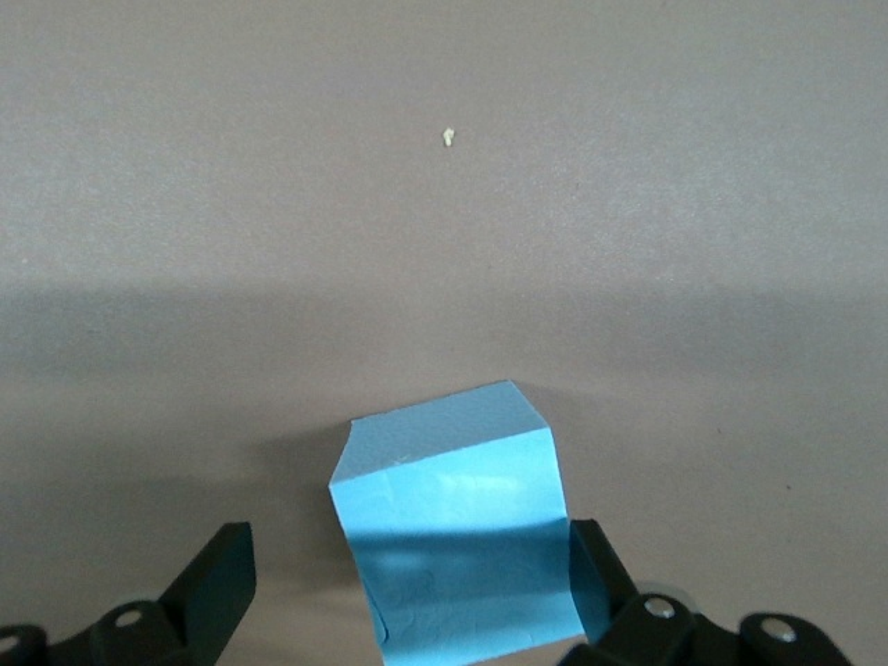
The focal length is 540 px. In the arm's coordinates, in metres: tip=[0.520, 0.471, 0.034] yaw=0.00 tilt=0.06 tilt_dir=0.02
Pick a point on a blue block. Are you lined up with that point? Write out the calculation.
Blue block: pixel (446, 486)
Where the gripper would land: (412, 530)
Error right in the image ≈ 0.009 m
Error up in the image ≈ 0.023 m
Image right, in the arm's axes = (cos(yaw), sin(yaw)) = (cos(0.00), sin(0.00)) = (1.000, 0.000)
Image up, in the arm's axes = (-sin(yaw), cos(yaw)) = (0.000, 1.000)
Move = error right × image right + error up × image up = 0.009 × (1.000, 0.000) + 0.023 × (0.000, 1.000) = (0.009, 0.023) m
Goal = tip + move = (0.520, 0.471) + (0.009, 0.023) = (0.529, 0.494) m
Distance to move = √(0.009² + 0.023²) = 0.025 m
Lined up (within 0.02 m)? 0.025 ≥ 0.02, so no
